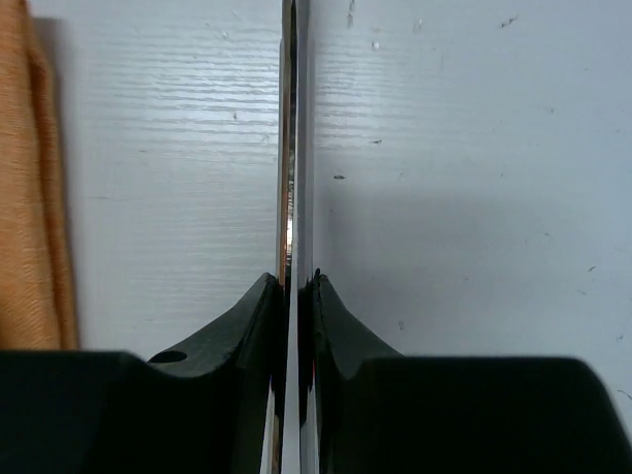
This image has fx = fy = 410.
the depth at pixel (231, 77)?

16.7cm.

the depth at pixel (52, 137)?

16.1cm.

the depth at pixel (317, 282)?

13.6cm.

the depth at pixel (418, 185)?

17.4cm.

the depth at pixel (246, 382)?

7.4cm.

